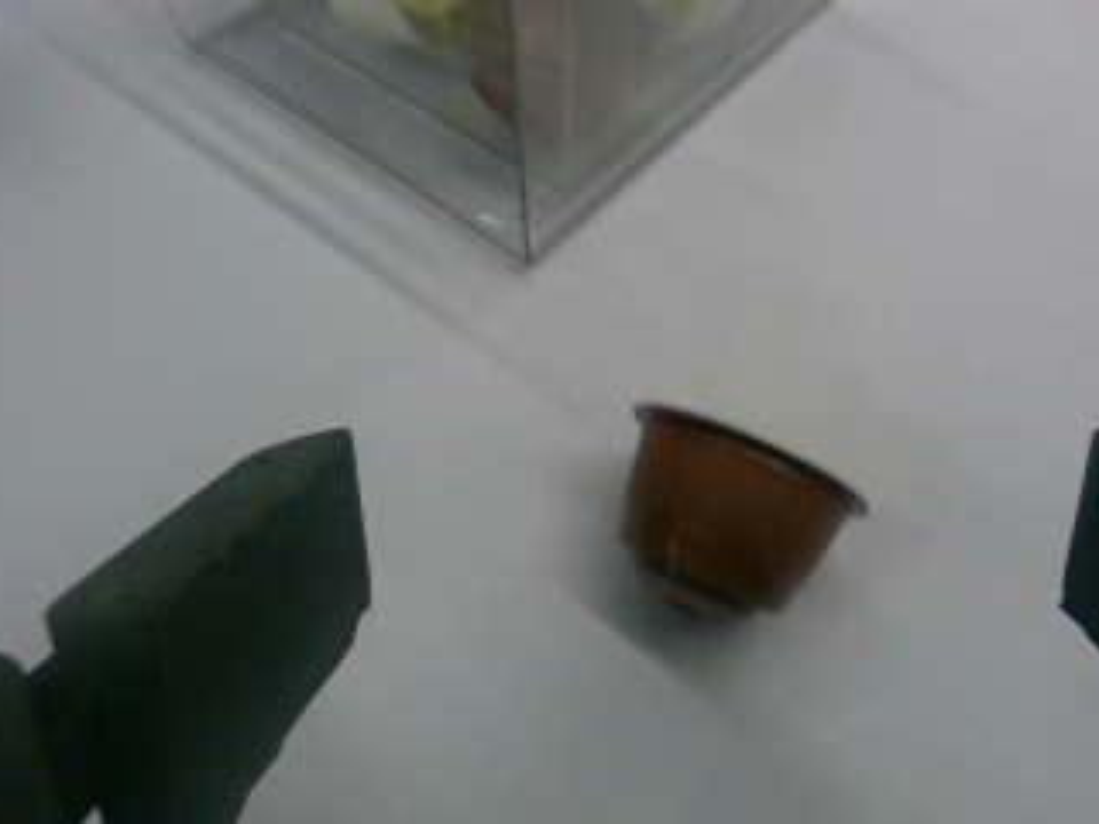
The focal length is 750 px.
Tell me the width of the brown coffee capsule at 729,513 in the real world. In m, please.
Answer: roughly 0.040 metres
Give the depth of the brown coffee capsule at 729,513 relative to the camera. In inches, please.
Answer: roughly 5.5 inches
